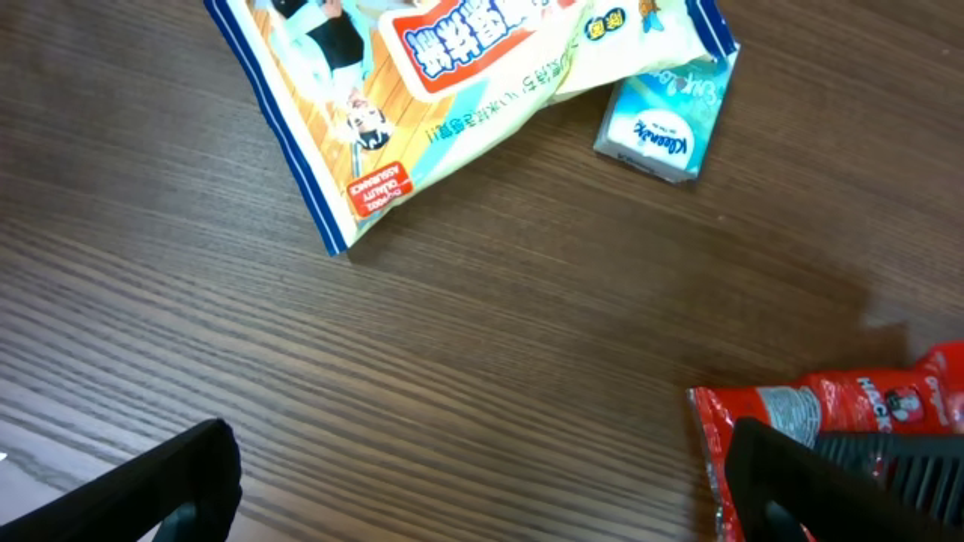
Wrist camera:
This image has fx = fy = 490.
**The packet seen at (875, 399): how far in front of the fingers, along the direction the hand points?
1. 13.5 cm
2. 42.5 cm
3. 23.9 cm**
1

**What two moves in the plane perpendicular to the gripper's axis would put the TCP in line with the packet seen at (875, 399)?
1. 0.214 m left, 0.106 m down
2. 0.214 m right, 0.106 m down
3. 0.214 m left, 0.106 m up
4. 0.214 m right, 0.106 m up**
2

